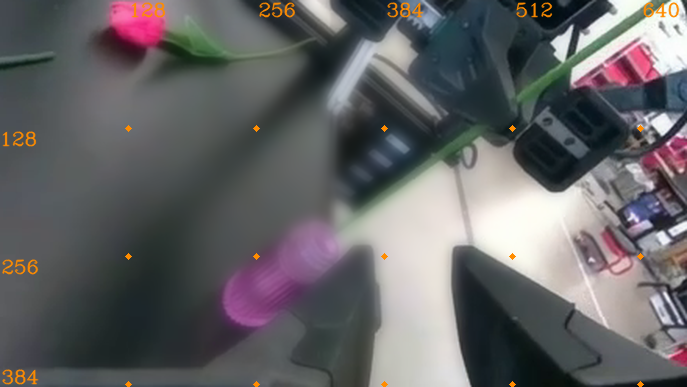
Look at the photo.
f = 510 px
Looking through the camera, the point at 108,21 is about 18 inches away.
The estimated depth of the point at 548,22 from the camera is 11 inches.
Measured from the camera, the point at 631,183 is 209 inches away.
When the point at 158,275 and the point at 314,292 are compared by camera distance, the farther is the point at 158,275.
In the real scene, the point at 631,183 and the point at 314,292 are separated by 241 inches, point to point.
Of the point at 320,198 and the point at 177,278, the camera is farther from the point at 320,198.
